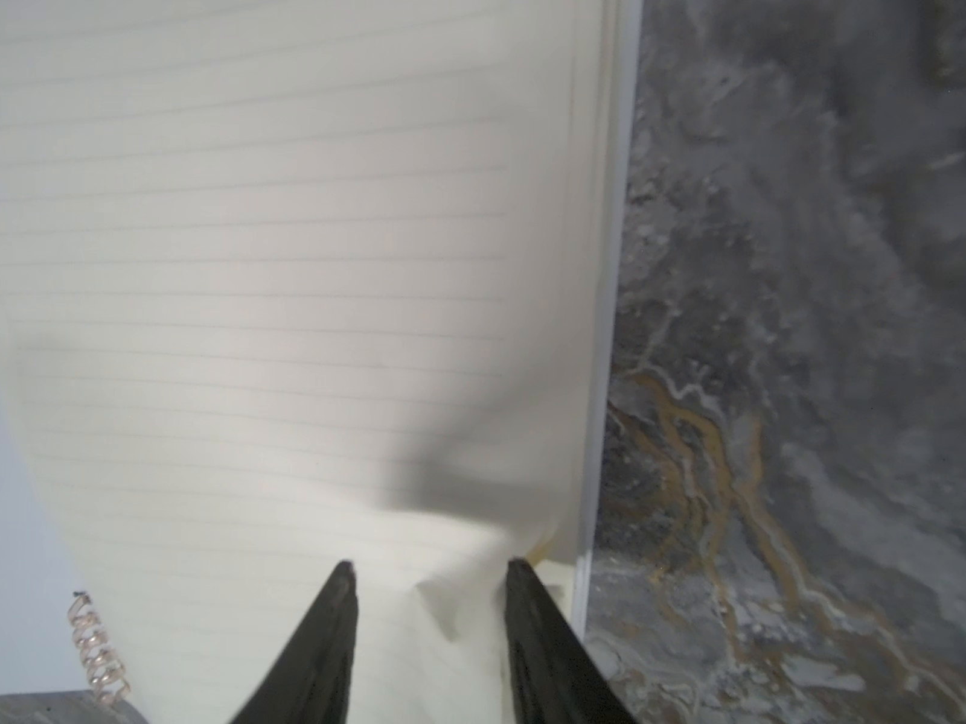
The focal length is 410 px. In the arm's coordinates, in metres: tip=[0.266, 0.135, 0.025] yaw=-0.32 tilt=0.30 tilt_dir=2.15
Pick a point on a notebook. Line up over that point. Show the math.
Notebook: at (272, 219)
Where the gripper would land: (453, 533)
Gap right in the picture ~ -0.041 m
Gap up in the picture ~ 0.077 m
Picture right, in the arm's axes = (cos(yaw), sin(yaw)) = (cos(-0.32), sin(-0.32)) = (0.949, -0.315)
Picture up, in the arm's axes = (-sin(yaw), cos(yaw)) = (0.315, 0.949)
Move = gap right * picture right + gap up * picture up = -0.041 * (0.949, -0.315) + 0.077 * (0.315, 0.949) = (-0.015, 0.086) m
Target = tip + move = (0.266, 0.135) + (-0.015, 0.086) = (0.251, 0.221) m
Distance to move = sqrt((-0.015)**2 + 0.086**2) = 0.087 m
Already lined up (within 0.02 m)? 0.087 >= 0.02, so no
